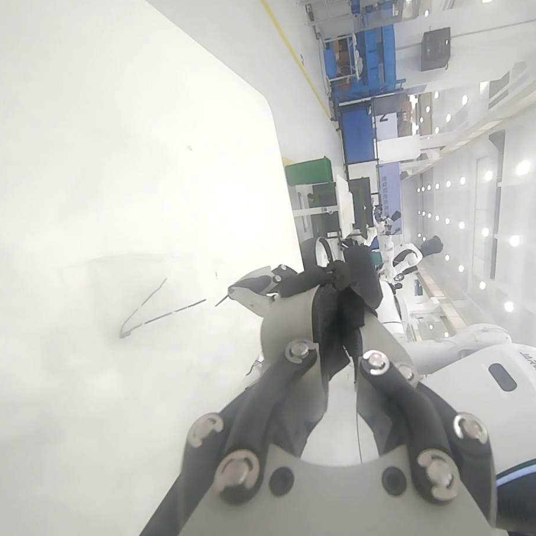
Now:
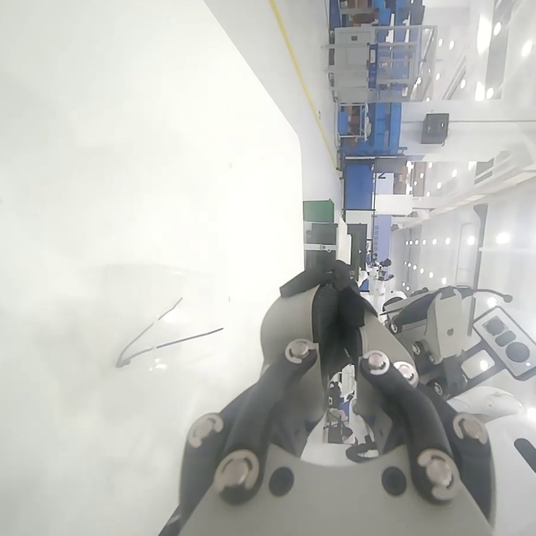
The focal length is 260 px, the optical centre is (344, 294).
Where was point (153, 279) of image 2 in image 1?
[134, 265]
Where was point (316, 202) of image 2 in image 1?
[309, 163]
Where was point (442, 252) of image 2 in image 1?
[457, 194]
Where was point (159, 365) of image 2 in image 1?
[155, 334]
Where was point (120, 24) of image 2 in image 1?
[39, 36]
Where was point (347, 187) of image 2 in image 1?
[346, 138]
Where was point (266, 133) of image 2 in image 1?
[224, 103]
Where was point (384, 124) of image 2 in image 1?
[377, 55]
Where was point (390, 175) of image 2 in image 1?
[392, 115]
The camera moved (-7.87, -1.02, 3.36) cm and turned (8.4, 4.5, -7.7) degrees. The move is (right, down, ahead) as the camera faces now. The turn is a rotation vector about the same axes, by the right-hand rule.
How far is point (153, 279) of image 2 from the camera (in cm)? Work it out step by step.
Match in image 1: (134, 265)
Lens distortion: small
Corrected for the turn = (134, 265) rotated by (-8.4, -4.5, 7.7) degrees = (105, 272)
Disparity in x = 105 − 153 = -48 px
Pixels from centre = 105 − 344 = -239 px
Depth = (focal length × move right − pixels from centre × move ahead) ÷ disparity = (260 × (-7.87) − (-239) × 3.36) ÷ (-48) = (-2046.2 − (-803.04)) ÷ (-48) = -1243.16 ÷ (-48) = 25.9 cm
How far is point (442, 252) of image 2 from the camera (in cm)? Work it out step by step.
Match in image 1: (457, 194)
Lens distortion: small
Corrected for the turn = (457, 194) rotated by (-8.4, -4.5, 7.7) degrees = (439, 251)
Disparity in x = 439 − 442 = -3 px, too small to triangulate
Depth by eye ≈ 673.5 cm
